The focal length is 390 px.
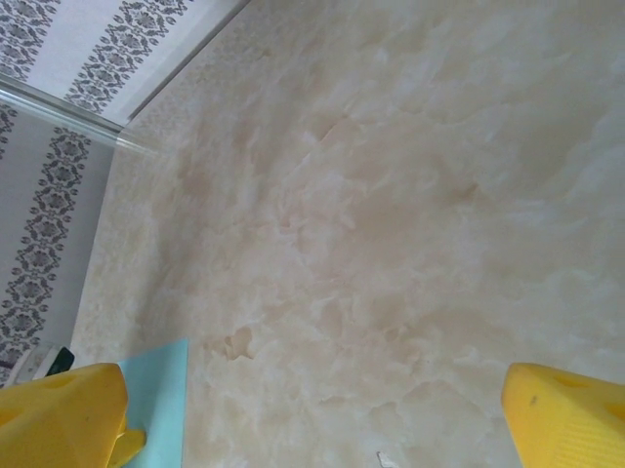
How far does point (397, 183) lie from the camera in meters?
0.249

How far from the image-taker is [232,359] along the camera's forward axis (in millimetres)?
326

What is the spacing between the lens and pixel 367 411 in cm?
22.2

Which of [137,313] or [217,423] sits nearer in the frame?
[217,423]

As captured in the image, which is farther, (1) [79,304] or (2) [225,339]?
(1) [79,304]

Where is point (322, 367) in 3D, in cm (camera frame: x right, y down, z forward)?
(0.7, 8.6, 25.5)

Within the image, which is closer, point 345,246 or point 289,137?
point 345,246

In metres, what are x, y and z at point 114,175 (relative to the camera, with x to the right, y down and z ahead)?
(-0.387, -0.122, 0.746)

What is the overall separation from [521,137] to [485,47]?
0.068 m

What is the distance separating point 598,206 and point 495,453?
4.70 inches

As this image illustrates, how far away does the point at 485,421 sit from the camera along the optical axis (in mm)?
177

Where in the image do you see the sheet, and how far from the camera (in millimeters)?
[161,400], 395 millimeters

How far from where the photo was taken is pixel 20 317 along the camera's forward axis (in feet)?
2.247

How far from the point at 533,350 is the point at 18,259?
2.734 feet

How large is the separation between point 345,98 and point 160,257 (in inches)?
12.45

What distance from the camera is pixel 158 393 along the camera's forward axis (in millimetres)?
404

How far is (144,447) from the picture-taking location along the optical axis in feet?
1.307

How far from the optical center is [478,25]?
23.4 centimetres
